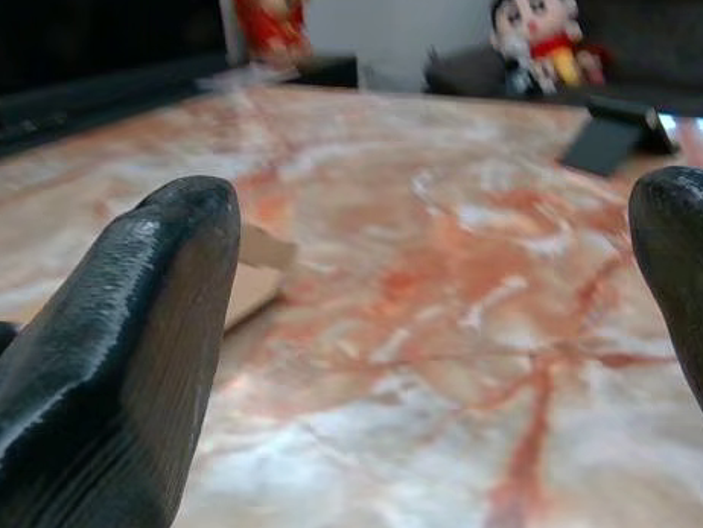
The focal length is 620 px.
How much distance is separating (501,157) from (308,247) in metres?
0.29

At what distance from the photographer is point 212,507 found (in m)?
0.29

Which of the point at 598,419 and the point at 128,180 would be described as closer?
the point at 598,419

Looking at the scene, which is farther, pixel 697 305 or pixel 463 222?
pixel 463 222

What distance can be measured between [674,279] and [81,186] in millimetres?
721

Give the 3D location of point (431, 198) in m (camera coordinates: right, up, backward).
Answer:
(0.078, 0.065, -0.602)

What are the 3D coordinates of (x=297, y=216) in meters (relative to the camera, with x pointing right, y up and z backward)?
(-0.051, 0.045, -0.581)

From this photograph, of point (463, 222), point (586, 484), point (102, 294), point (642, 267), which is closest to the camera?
point (102, 294)

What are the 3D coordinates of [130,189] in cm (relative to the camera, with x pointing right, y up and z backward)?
(-24.6, 8.3, -68.2)

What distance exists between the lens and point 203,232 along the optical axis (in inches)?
3.18

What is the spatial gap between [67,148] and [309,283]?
1.810 ft

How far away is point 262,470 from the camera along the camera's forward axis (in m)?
0.31

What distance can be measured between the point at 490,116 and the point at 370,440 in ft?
2.06

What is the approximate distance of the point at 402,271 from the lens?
477 millimetres

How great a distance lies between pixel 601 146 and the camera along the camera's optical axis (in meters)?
0.64

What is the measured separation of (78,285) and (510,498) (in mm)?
268

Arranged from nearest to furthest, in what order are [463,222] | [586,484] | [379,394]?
[586,484] < [379,394] < [463,222]

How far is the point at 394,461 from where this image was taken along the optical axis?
12.25 inches

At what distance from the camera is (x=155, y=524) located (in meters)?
0.07

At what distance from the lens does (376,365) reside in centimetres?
37.8

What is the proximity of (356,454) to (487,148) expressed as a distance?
1.621 ft

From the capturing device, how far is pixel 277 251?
479mm

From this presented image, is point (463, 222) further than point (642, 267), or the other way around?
point (463, 222)
